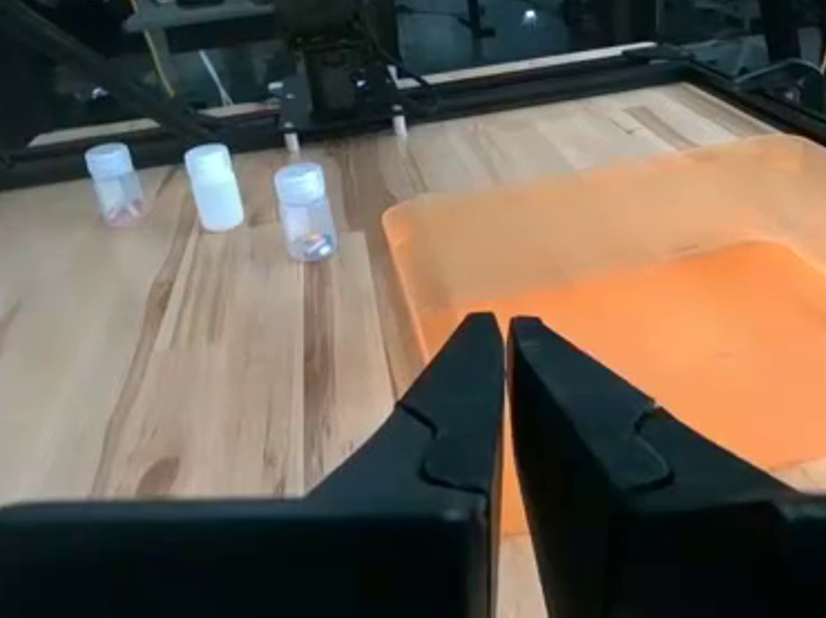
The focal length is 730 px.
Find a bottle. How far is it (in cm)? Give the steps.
Position in the image: (300, 181)
Edge pixels: (295, 163), (314, 259)
Span in pixels = sqrt((314 - 295)^2 + (259 - 163)^2) = 98 px
Physical span: about 6.7 cm
Depth = focal length * physical span / span in pixels = 730 * 6.7 / 98 = 49.9 cm
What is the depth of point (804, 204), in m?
0.41
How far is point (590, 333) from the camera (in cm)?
38.6
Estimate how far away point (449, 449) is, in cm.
6.6
